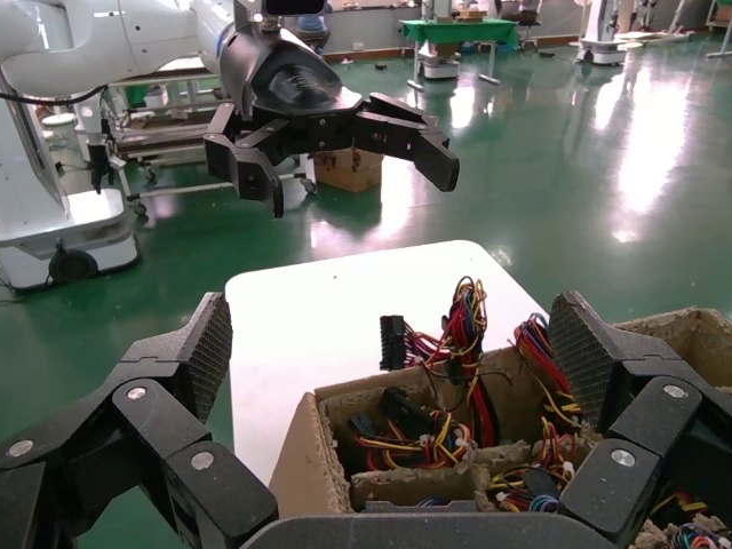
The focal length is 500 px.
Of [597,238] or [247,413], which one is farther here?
[597,238]

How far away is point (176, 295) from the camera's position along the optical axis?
7.331ft

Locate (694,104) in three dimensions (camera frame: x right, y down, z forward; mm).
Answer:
(2927, -1514, 4489)

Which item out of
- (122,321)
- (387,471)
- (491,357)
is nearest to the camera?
(387,471)

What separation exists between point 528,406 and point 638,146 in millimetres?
3825

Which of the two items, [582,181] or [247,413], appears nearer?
[247,413]

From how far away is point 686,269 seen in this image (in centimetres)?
231.5

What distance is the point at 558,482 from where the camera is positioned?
0.349 metres

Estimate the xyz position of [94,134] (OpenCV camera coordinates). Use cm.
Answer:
(-165.3, -85.3, 298.8)

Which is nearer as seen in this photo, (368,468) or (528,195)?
(368,468)

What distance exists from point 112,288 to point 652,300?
94.43 inches

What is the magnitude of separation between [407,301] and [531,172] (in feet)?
8.641

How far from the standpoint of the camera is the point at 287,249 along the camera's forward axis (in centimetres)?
257.3

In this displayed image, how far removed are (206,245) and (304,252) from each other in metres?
0.536

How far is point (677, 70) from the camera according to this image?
5.556 m

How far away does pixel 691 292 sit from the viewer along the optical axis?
7.106 ft

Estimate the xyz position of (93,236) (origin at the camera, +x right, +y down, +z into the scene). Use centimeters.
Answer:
(-127.7, -18.0, 229.6)

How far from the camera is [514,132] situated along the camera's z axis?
399.2 centimetres

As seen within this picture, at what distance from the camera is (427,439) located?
0.372 meters

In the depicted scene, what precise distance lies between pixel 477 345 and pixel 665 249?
2457 mm

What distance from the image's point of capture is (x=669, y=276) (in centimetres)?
227.1

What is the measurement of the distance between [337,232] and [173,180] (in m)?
1.430

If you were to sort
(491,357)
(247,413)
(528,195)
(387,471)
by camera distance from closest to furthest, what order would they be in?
(387,471), (491,357), (247,413), (528,195)
